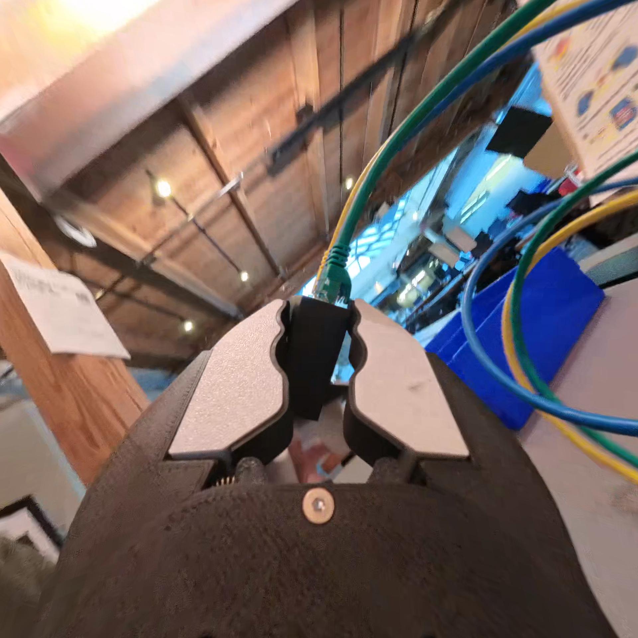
1. checking depth order, the point at 254,172 or the point at 502,1 nearer the camera?
the point at 254,172
2. Work out how far the point at 72,556 is from the point at 575,284.
about 52.5 cm
3. Tell me the distance from the viewpoint to the point at 72,556.
about 4.7 cm
